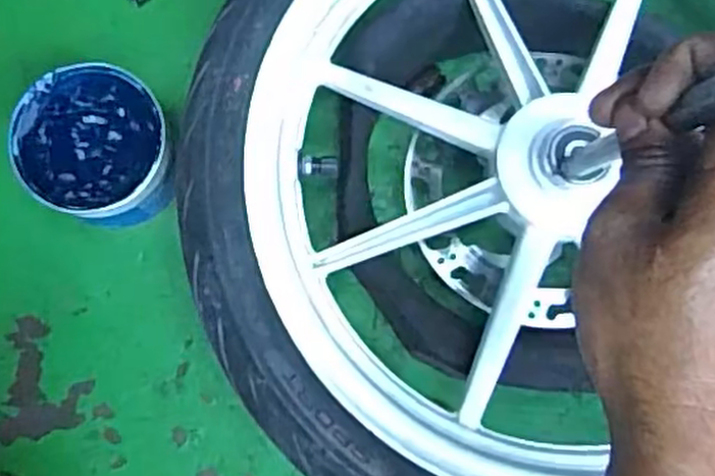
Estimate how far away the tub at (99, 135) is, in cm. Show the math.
Edge pixels: (8, 147), (170, 148)
Real size ≈ 11.7 cm
Apparent size = sqrt((170 - 8)^2 + (148 - 147)^2) = 162 px
Focal length ≈ 760 px
Distance = focal length * real size / apparent size = 760 * 11.7 / 162 = 54.9 cm
